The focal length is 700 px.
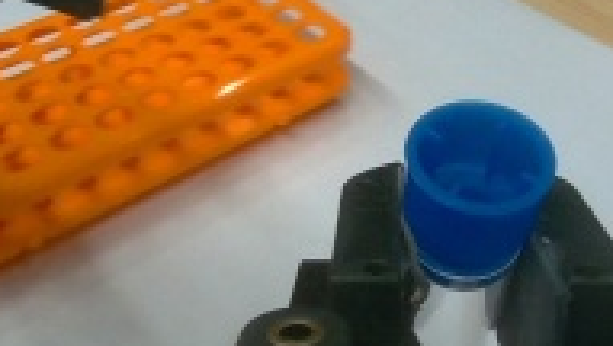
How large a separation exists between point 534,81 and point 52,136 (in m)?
0.267

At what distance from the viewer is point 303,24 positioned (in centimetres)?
38.8

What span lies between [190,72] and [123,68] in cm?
3.5

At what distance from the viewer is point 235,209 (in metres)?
0.356

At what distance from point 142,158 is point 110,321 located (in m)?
0.084

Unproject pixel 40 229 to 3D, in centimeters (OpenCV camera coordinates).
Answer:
(-12.0, 2.6, 33.1)

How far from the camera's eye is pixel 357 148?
382mm

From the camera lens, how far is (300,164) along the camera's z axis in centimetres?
37.6

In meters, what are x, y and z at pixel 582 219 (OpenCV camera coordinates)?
(0.035, 0.006, 0.084)

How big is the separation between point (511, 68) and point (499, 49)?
0.071ft

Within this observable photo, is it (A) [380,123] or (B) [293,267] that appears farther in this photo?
(A) [380,123]

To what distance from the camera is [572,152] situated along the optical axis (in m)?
0.366

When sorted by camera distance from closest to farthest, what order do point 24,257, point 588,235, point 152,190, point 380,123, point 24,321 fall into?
1. point 588,235
2. point 24,321
3. point 24,257
4. point 152,190
5. point 380,123

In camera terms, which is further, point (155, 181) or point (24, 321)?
point (155, 181)

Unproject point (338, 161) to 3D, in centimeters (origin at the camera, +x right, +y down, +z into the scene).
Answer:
(1.8, -0.6, 37.5)

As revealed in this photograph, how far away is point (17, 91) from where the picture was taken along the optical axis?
361mm

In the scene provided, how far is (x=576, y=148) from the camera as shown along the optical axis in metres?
0.368

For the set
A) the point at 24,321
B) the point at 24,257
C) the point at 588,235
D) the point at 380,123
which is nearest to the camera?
the point at 588,235

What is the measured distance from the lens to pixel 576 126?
0.381m

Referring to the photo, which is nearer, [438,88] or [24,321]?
[24,321]

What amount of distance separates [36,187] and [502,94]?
25.4cm

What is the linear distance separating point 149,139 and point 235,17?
109 millimetres

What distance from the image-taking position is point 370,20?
471mm
